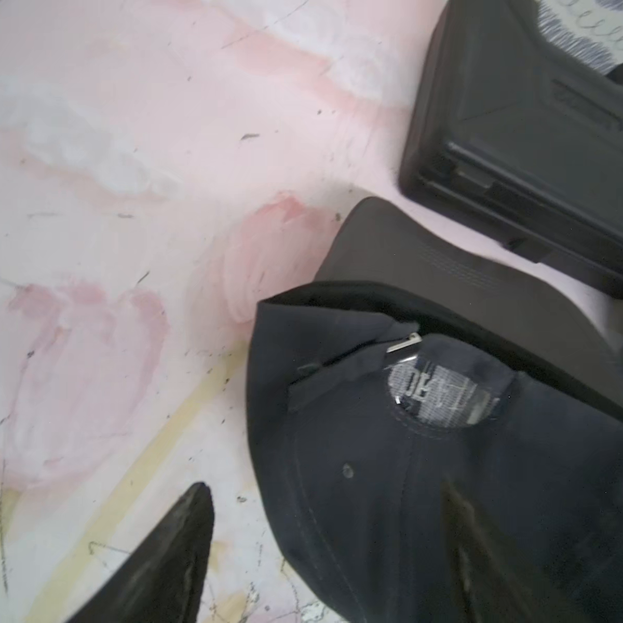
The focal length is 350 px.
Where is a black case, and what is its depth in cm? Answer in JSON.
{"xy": [546, 152], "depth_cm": 23.7}
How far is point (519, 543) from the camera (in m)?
0.163
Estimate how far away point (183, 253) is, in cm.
21.7
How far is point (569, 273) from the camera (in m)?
0.292
